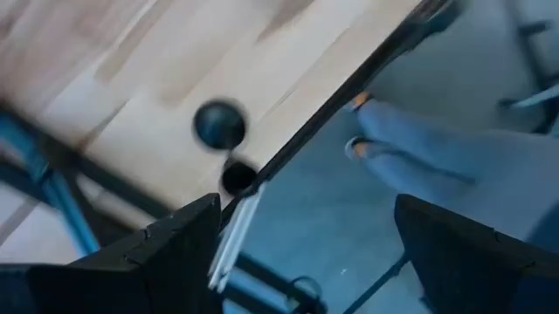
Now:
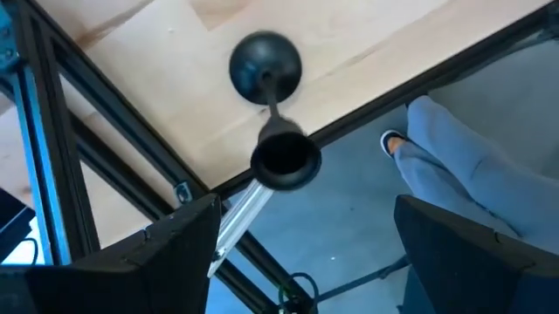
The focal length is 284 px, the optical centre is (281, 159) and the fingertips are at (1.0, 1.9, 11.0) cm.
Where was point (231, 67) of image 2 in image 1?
[197, 130]
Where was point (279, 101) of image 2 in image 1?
[235, 146]
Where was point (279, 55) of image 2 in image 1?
[226, 115]
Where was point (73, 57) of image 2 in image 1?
[78, 158]
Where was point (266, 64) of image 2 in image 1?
[219, 124]
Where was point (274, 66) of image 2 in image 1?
[224, 124]
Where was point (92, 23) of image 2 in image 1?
[86, 130]
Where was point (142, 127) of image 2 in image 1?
[139, 195]
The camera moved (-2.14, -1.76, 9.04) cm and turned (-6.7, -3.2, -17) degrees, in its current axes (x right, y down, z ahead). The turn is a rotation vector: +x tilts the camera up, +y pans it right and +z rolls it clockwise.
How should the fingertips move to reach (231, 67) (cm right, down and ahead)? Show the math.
Match in image 1: (197, 130)
Lens distortion: small
Corrected for the turn = (197, 130) rotated by (6.7, 3.2, 17) degrees = (229, 76)
Parallax in y = 76 - 67 = 9 px, too small to triangulate
Depth by eye ~ 26.7 cm
Right of the camera = (x - centre x) * depth / focal length = (231 - 281) * 26.7 / 284 = -4.7 cm
Down from the camera = (y - centre y) * depth / focal length = (67 - 159) * 26.7 / 284 = -8.6 cm
From the fingertips = (right, down, depth) - fingertips = (-4.7, -8.6, 26.7) - (1.0, 1.9, 11.0) = (-5.7, -10.5, 15.7) cm
Would the fingertips close on that exact spot? no
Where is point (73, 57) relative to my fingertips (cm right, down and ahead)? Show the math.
Match in image 1: (78, 158)
Lens distortion: small
Corrected for the turn = (78, 158) rotated by (6.7, 3.2, 17) degrees = (111, 70)
Parallax in x = 111 - 73 = 38 px
Pixels from centre = 111 - 281 = -170 px
Depth = (focal length * move right - pixels from centre * move ahead) / parallax = (284 * (-2.14) - (-170) * 9.04) / 38 = (-607.76 - (-1536.8)) / 38 = 929.04 / 38 = 24.4 cm
Right of the camera ~ -18.1 cm
Down from the camera ~ -9.0 cm
From the fingertips = (right, down, depth) - fingertips = (-18.1, -9.0, 24.4) - (1.0, 1.9, 11.0) = (-19.1, -10.9, 13.4) cm
Would the fingertips close on that exact spot? no
